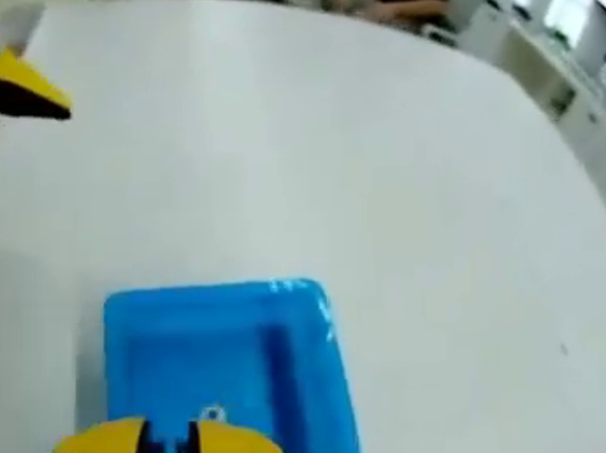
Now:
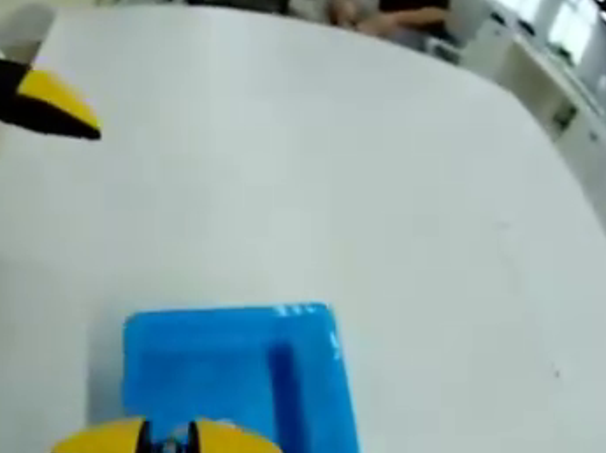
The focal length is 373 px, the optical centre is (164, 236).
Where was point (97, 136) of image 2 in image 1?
[67, 115]
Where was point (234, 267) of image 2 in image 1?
[223, 248]
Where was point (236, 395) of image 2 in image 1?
[226, 377]
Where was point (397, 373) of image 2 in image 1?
[398, 353]
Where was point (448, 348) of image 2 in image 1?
[450, 327]
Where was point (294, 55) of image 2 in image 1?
[283, 40]
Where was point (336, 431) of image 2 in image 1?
[332, 412]
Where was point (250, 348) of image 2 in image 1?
[240, 327]
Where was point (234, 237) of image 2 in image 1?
[223, 219]
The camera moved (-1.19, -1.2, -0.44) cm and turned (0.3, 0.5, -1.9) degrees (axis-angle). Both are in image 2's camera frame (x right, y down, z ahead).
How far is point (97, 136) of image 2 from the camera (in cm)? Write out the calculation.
In image 1: (67, 115)
Lens distortion: too large to triangulate
Estimated depth ≈ 17.4 cm
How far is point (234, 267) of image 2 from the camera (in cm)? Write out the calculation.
In image 1: (223, 248)
Lens distortion: small
With the camera's turn undone = (223, 248) rotated by (-0.3, -0.5, 1.9) degrees = (219, 252)
Shift in x = 219 − 234 = -15 px
Pixels from centre = 219 − 164 = 55 px
Depth = (focal length × move right − pixels from centre × move ahead) ÷ shift = (373 × (-1.19) − 55 × (-0.44)) ÷ (-15) = (-443.87 − (-24.2)) ÷ (-15) = -419.67 ÷ (-15) = 28.0 cm
